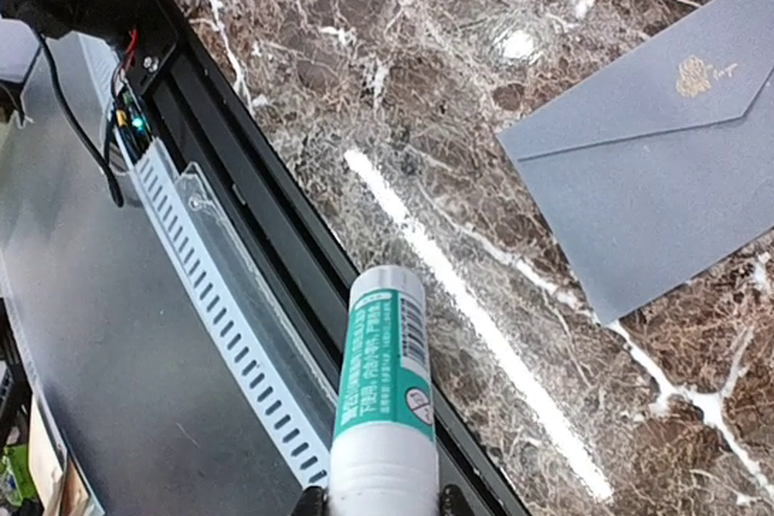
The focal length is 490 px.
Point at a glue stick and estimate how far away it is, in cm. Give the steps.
Position in the image: (383, 400)
Endpoints: (335, 418), (432, 416)
Apparent span = sqrt((432 - 335)**2 + (418 - 416)**2) = 97 px
True span ~ 2.2 cm
Depth = focal length * true span / apparent span = 490 * 2.2 / 97 = 11.1 cm
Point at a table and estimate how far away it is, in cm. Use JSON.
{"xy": [407, 60], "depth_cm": 26.3}
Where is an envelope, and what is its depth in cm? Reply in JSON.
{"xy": [691, 202], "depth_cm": 19.3}
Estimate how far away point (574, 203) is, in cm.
22.0
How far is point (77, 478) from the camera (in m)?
0.438
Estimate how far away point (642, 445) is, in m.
0.206
